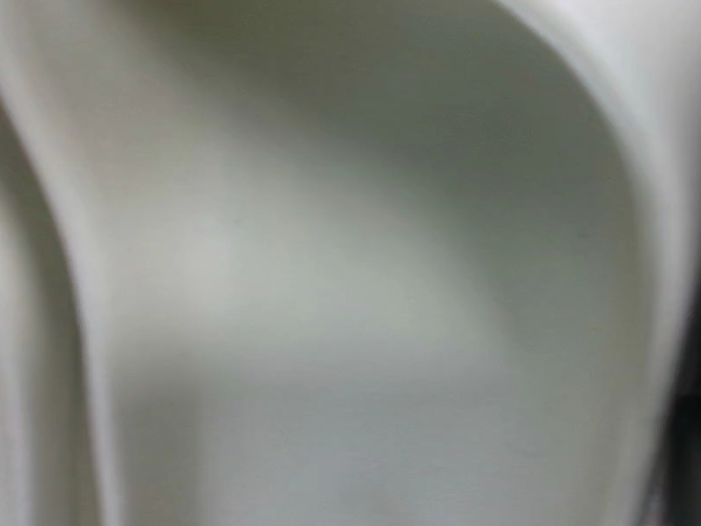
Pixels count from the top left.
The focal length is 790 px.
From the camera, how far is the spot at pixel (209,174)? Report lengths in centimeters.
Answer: It's roughly 15.2 centimeters from the lens.
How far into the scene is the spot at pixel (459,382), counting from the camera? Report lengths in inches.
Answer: It's 5.9 inches away.
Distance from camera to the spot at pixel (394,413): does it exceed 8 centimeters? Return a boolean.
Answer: True
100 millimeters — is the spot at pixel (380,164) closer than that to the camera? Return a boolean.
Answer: False
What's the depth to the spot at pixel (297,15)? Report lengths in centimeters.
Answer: The depth is 13.8 centimeters.
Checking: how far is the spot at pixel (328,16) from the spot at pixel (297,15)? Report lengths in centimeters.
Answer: Looks like 0.5 centimeters.
